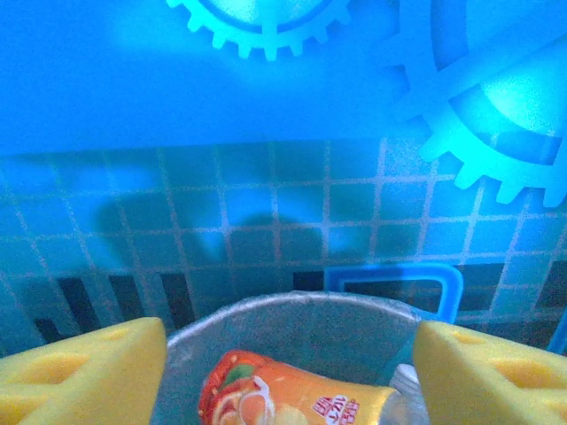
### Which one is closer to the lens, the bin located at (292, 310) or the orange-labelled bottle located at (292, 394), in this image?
The orange-labelled bottle

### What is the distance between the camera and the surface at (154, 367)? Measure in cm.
8.8cm

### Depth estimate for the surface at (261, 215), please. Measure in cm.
25.5cm

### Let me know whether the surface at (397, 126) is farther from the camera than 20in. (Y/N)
N

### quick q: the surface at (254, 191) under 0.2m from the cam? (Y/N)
N

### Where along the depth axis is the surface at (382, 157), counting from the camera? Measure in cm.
23.5cm

